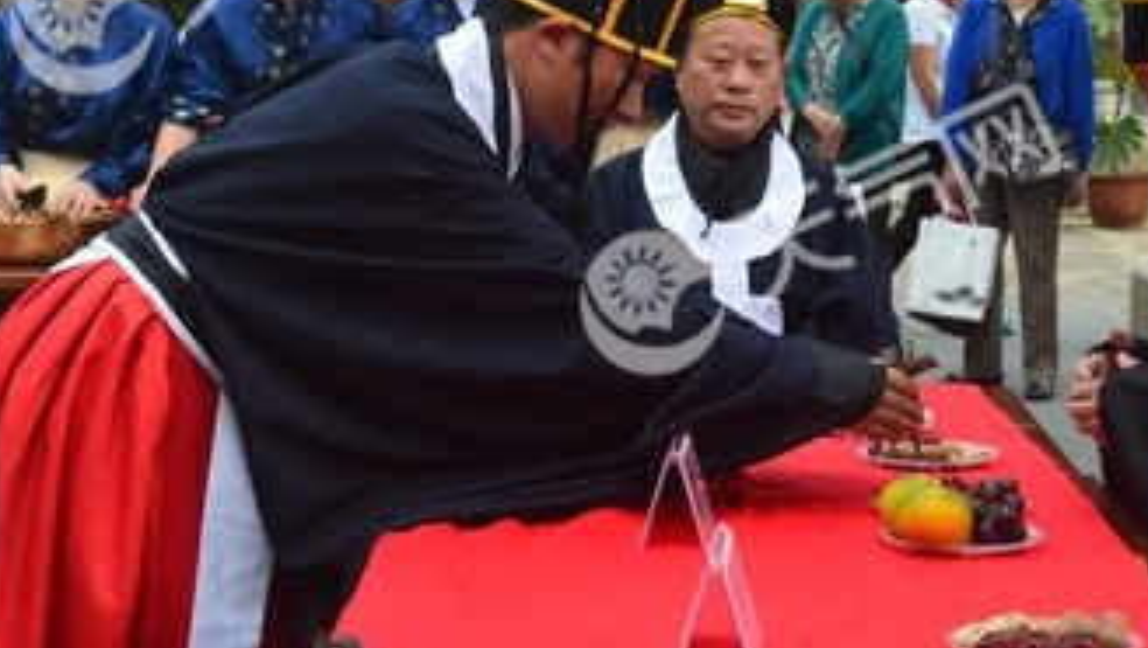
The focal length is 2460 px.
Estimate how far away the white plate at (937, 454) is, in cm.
407.8
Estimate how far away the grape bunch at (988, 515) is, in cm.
348.2
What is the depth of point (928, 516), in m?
3.438
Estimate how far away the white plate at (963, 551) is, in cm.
346.7
